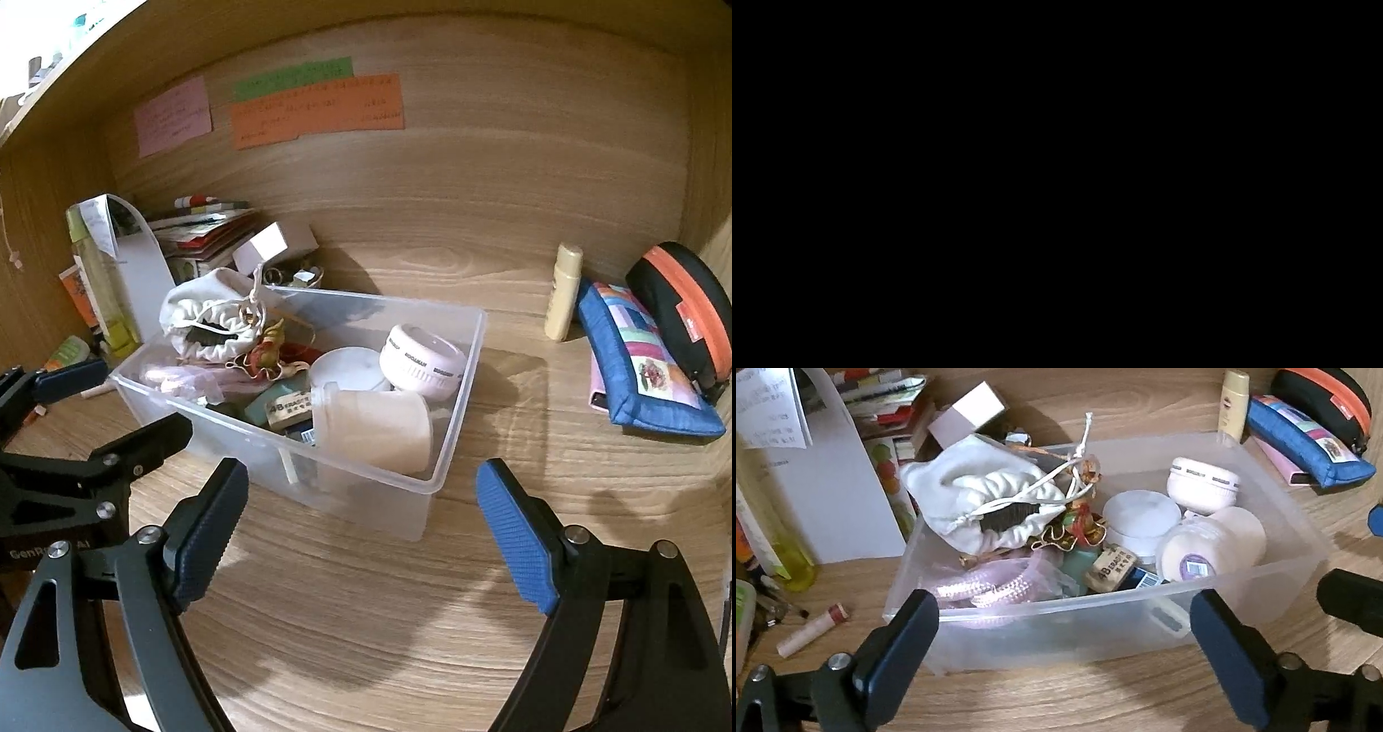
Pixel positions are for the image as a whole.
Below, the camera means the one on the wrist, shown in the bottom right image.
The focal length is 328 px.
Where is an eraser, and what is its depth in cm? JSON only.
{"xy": [1109, 565], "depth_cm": 22.8}
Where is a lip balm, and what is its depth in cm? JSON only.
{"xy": [812, 629], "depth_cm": 20.1}
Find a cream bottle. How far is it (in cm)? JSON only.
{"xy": [1213, 547], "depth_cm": 17.8}
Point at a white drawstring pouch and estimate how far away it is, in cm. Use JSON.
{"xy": [985, 499], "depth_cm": 17.5}
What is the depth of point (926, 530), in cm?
19.7
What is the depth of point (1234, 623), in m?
0.080
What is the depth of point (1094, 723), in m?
0.159
